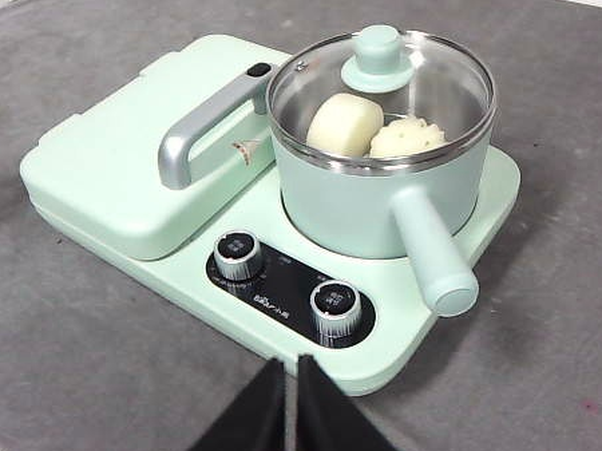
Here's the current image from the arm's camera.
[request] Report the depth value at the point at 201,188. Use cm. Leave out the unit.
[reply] 46
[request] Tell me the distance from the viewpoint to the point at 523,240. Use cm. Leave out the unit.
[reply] 50
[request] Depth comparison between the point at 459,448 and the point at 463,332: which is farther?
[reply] point at 463,332
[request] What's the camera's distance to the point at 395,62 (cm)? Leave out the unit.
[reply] 39
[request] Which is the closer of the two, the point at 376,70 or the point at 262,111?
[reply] point at 376,70
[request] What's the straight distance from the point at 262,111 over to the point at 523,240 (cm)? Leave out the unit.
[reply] 24
